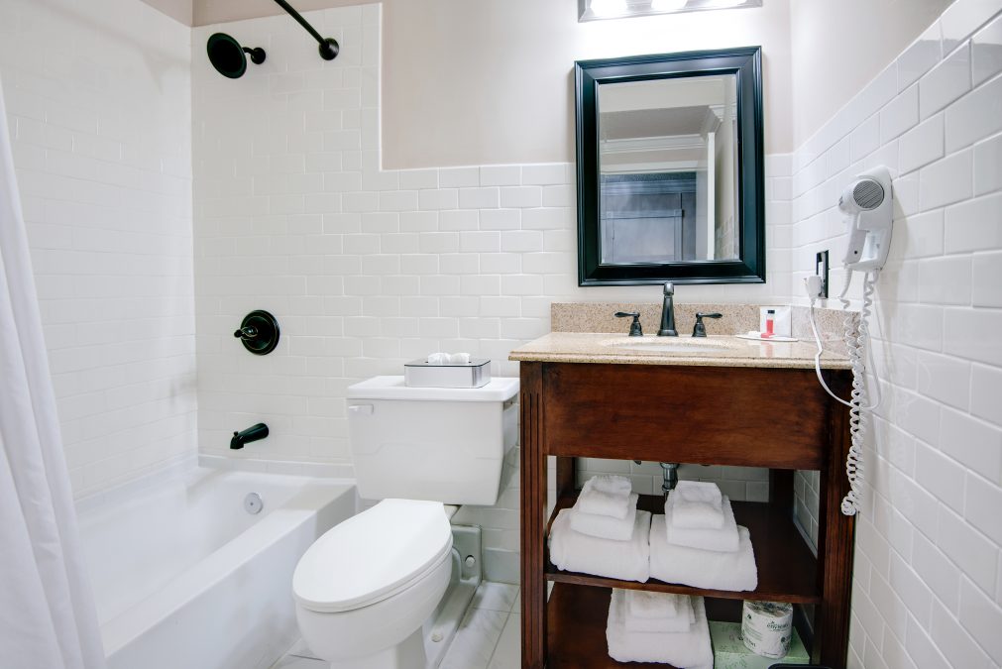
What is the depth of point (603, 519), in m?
1.369
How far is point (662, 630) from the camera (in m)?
1.369
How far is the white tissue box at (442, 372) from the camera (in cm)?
175.0
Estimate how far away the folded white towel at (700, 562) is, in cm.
129.5
